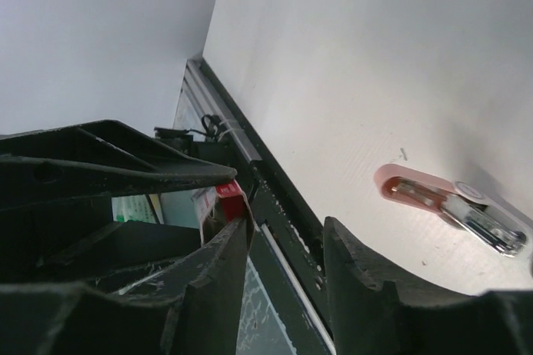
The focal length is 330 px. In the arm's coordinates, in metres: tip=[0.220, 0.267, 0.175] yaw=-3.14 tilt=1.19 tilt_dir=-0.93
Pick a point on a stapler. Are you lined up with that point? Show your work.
Stapler: at (452, 207)
Spot straight below the gripper: (457, 203)
Gap right in the picture ≈ -0.004 m
Gap up in the picture ≈ -0.003 m
Picture right, in the arm's axes = (cos(yaw), sin(yaw)) = (cos(-3.14), sin(-3.14)) = (-1.000, -0.002)
Picture up, in the arm's axes = (-sin(yaw), cos(yaw)) = (0.002, -1.000)
Move = gap right × picture right + gap up × picture up = -0.004 × (-1.000, -0.002) + (-0.003) × (0.002, -1.000) = (0.004, 0.003) m
Target = tip + move = (0.220, 0.267) + (0.004, 0.003) = (0.224, 0.270) m
Length of the move = √(0.004² + 0.003²) = 0.005 m
Lined up (within 0.02 m)? 0.005 < 0.02, so yes
